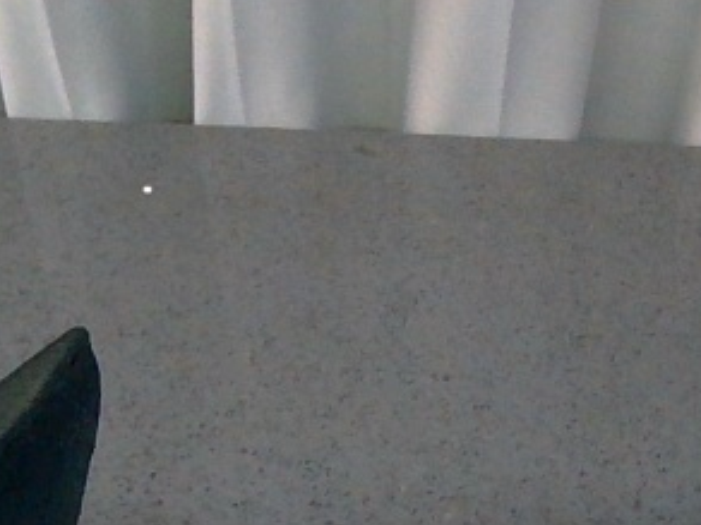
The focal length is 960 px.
What's the camera's distance to the point at <514, 99>? Use a full sentence. -> From where the picture was taken, the point at <514, 99> is about 65.8 cm away.
I want to know how far the point at <493, 279> is from the camera. Use a full sentence. -> The distance between the lens and the point at <493, 279> is 54.6 cm.
Judging by depth only, is the point at <507, 399> nearer to the viewer than the point at <97, 80>? -> yes
the point at <548, 509> or the point at <642, 1> nearer to camera
Use a full sentence. -> For the point at <548, 509> versus the point at <642, 1>, closer to the camera is the point at <548, 509>.
Find the depth of the point at <200, 507>. Use a full sentence. -> The picture puts the point at <200, 507> at a depth of 42.3 cm.
The point at <507, 399> and the point at <514, 99>: distance? Use a full sentence. -> Between the point at <507, 399> and the point at <514, 99>, the distance is 26.1 cm.
Please give distance of the point at <97, 80> from the point at <200, 507>. Use a full sentence. -> The actual distance between the point at <97, 80> and the point at <200, 507> is close to 36.0 cm.
